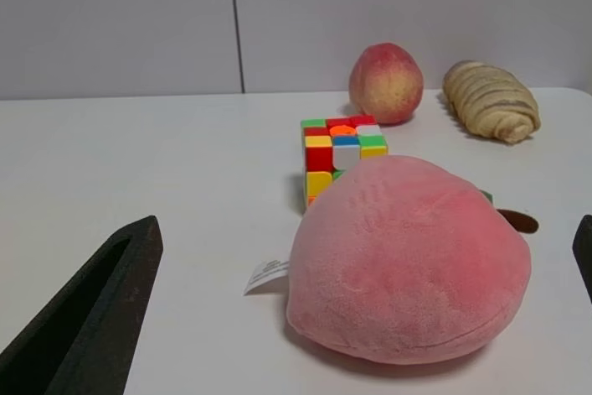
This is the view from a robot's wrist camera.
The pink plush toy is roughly 0.11 meters across.
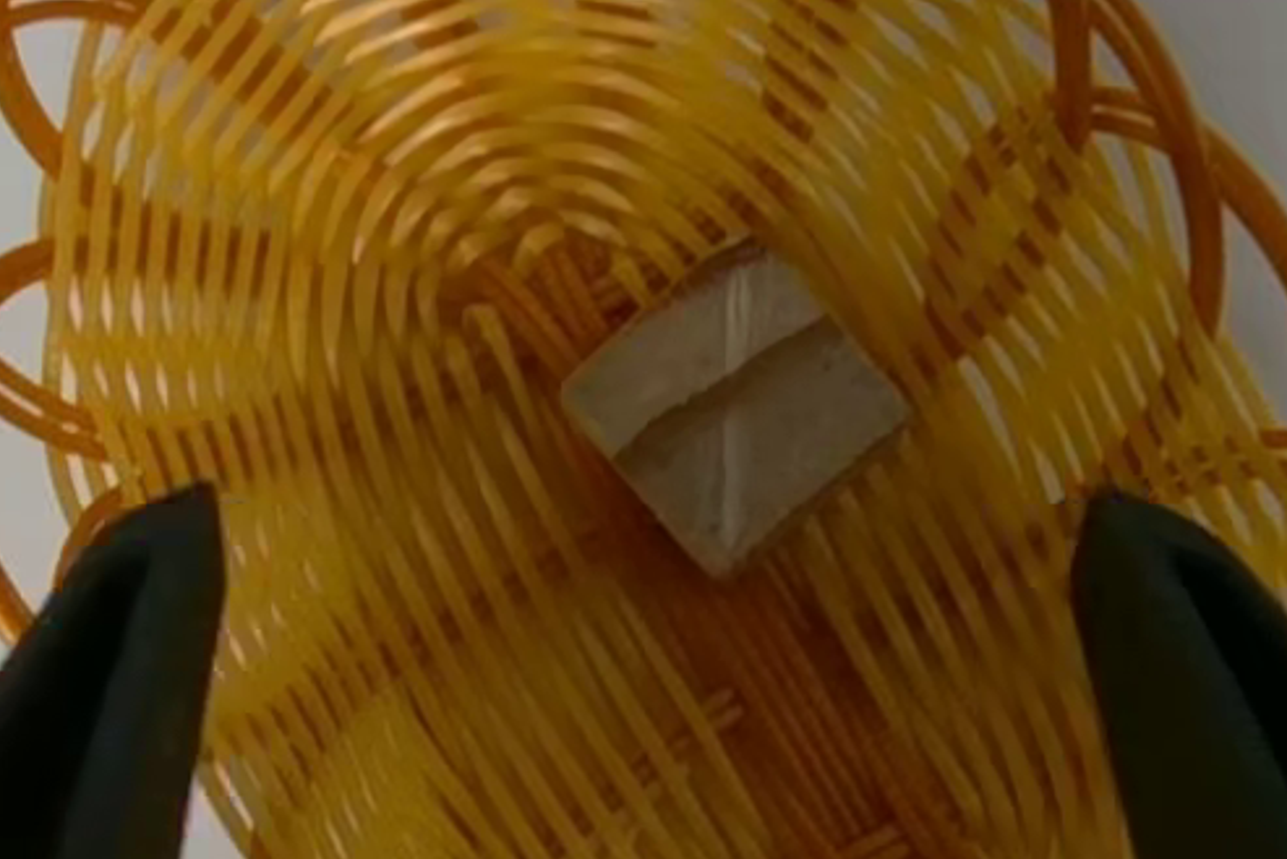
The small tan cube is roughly 0.03 meters across.
